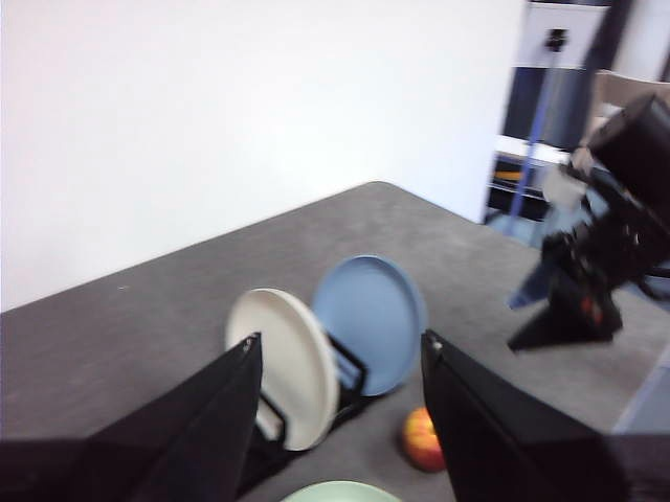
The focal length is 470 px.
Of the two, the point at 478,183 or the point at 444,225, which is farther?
the point at 478,183

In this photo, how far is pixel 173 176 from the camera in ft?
2.93

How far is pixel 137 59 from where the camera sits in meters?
0.76

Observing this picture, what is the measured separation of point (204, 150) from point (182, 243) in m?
0.20

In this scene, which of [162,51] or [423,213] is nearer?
[162,51]

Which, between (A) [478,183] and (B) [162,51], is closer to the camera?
(B) [162,51]

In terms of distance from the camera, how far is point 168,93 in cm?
81.8

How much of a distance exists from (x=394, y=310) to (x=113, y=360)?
16.92 inches

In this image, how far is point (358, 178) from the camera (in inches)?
48.88

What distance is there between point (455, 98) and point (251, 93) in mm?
690

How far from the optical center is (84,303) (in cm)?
82.3

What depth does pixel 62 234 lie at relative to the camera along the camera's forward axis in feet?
2.65

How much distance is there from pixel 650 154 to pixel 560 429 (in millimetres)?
322

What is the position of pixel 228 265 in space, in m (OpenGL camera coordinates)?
(-0.226, -0.026, -0.937)

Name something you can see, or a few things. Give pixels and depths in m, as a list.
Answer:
- apple (421, 440): 0.565 m

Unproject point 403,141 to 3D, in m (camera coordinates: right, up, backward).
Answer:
(0.165, 0.302, -1.300)

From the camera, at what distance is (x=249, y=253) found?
0.97 metres

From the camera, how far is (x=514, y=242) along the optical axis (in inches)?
41.41
